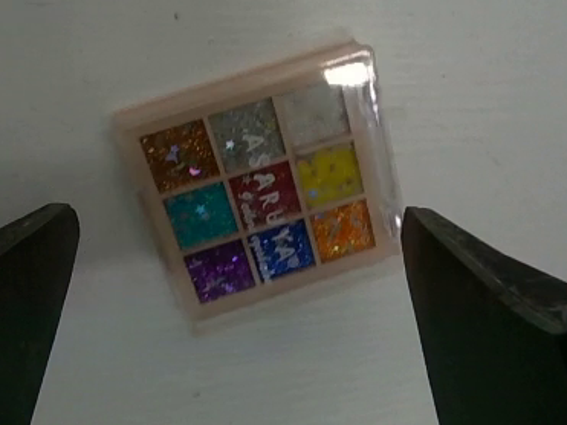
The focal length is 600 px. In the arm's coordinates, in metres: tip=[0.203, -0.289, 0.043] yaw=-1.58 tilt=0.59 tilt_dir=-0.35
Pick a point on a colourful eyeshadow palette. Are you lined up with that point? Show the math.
Colourful eyeshadow palette: at (263, 171)
Where the gripper would land: (221, 185)
Error right in the picture ≈ 0.012 m
Error up in the picture ≈ 0.004 m
Picture right, in the arm's axes = (cos(yaw), sin(yaw)) = (cos(-1.58), sin(-1.58)) = (-0.009, -1.000)
Picture up, in the arm's axes = (-sin(yaw), cos(yaw)) = (1.000, -0.009)
Move = error right × picture right + error up × picture up = 0.012 × (-0.009, -1.000) + 0.004 × (1.000, -0.009) = (0.004, -0.012) m
Goal = tip + move = (0.203, -0.289) + (0.004, -0.012) = (0.207, -0.301) m
Distance to move = √(0.004² + (-0.012)²) = 0.013 m
Lined up (within 0.02 m)? 0.013 < 0.02, so yes
